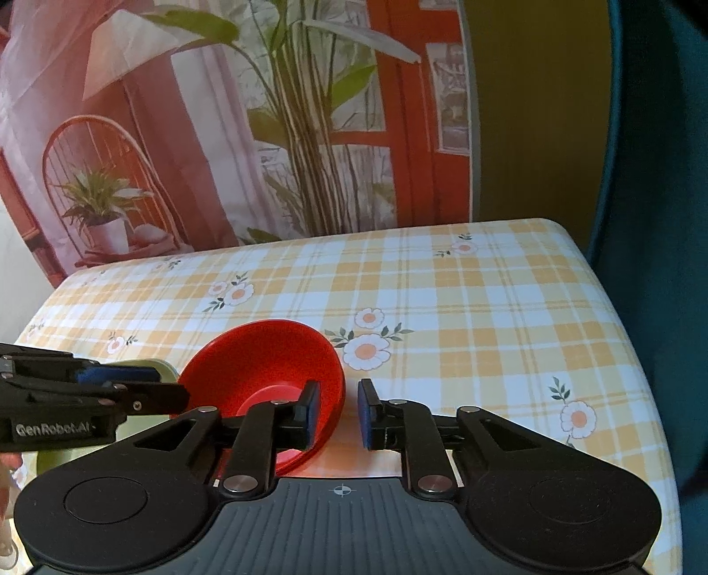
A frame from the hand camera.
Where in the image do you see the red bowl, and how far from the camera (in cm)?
(266, 372), 22.0 centimetres
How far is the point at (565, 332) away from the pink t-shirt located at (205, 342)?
This photo doesn't show any pink t-shirt.
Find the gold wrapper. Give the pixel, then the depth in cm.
The camera can't see the gold wrapper from here.
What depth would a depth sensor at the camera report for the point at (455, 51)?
Close to 27.4 centimetres.
